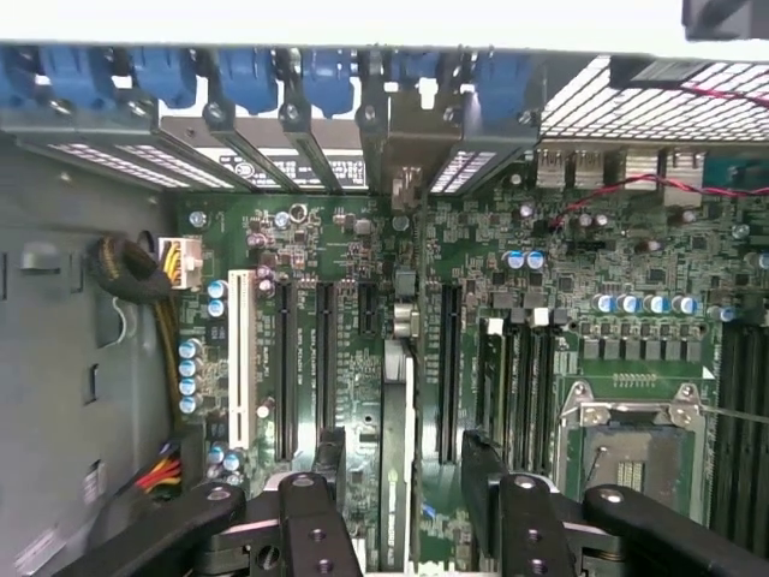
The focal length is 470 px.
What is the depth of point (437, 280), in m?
0.236
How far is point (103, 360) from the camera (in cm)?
18.7
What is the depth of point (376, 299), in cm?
23.5
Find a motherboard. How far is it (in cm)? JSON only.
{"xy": [556, 321], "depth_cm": 22.1}
